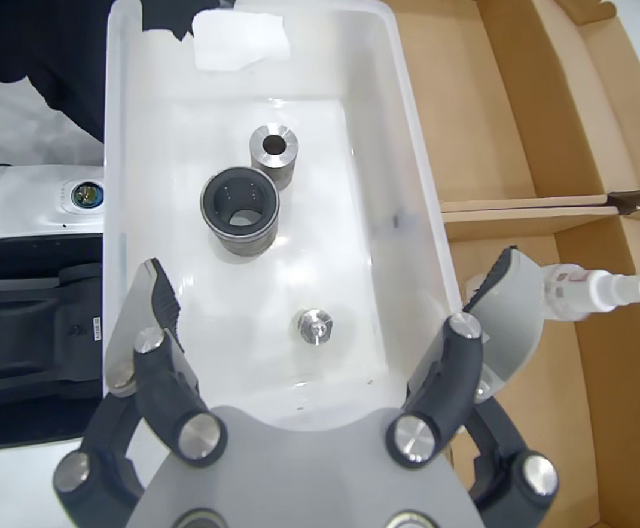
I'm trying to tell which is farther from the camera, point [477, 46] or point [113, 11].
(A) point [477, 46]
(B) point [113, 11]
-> A
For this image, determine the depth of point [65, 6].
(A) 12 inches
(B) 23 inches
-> A
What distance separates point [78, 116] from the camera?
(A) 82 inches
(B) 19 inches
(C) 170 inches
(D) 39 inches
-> B
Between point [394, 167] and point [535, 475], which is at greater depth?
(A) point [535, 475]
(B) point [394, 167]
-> B
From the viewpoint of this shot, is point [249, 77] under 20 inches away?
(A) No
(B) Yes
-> B
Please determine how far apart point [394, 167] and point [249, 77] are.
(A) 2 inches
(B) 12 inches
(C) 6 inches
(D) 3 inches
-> C
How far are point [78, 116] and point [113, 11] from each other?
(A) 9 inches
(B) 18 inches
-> B
